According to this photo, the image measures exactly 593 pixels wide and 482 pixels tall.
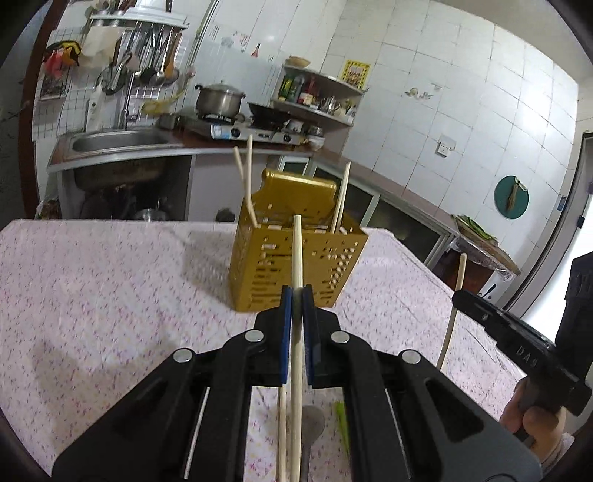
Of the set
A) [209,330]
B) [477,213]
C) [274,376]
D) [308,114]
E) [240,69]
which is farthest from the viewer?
[308,114]

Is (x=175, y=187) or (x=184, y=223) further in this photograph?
(x=175, y=187)

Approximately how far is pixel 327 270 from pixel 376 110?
1915mm

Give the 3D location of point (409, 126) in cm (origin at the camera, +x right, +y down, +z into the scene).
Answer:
(93.6, -90.3, 156.8)

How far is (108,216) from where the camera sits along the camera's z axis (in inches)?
35.81

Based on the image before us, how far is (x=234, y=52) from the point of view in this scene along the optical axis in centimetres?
114.6

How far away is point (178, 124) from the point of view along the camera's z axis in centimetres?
105.5

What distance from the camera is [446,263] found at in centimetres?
139.8

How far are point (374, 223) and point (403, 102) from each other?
1105 millimetres

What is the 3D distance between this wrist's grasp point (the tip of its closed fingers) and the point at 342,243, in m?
0.16

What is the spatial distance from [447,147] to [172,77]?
77.49 inches

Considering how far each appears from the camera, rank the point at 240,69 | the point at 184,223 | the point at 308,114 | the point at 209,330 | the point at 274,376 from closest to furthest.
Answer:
the point at 274,376, the point at 209,330, the point at 184,223, the point at 240,69, the point at 308,114

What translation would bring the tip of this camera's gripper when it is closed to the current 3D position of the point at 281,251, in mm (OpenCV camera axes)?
(-16, -19, 116)

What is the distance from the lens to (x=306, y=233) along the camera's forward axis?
0.804 feet

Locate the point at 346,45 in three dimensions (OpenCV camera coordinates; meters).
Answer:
(0.486, -1.852, 1.607)

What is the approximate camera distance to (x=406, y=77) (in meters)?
1.44

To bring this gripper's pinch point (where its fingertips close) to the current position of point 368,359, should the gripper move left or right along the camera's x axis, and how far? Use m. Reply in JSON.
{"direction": "right", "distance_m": 0.024}

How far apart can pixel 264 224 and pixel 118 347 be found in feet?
0.80

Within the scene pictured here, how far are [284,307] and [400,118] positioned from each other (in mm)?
2005

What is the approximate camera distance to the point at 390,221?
1.39 metres

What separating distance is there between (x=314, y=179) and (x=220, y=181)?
938 millimetres

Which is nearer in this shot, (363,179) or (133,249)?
(133,249)

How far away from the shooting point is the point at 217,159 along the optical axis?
1.01 m

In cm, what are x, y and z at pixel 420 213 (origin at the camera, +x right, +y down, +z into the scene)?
(73.4, -13.9, 121.0)

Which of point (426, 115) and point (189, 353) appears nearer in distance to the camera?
point (189, 353)

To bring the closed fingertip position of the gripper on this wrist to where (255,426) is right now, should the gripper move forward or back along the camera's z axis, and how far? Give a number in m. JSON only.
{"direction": "forward", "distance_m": 0.029}

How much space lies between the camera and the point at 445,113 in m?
1.35
